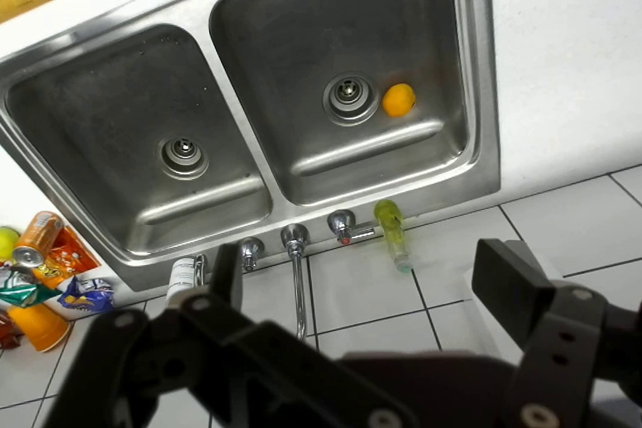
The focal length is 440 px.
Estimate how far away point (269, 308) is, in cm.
85.4
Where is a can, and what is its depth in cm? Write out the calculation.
Position in the image: (41, 233)
Edge pixels: (22, 266), (52, 212)
Apparent size = √((52 − 22)² + (266 − 212)²) = 62 px
Real size ≈ 11.8 cm
Depth = focal length × real size ÷ apparent size = 440 × 11.8 ÷ 62 = 83.7 cm
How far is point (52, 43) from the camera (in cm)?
69.8
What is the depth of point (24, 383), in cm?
94.2
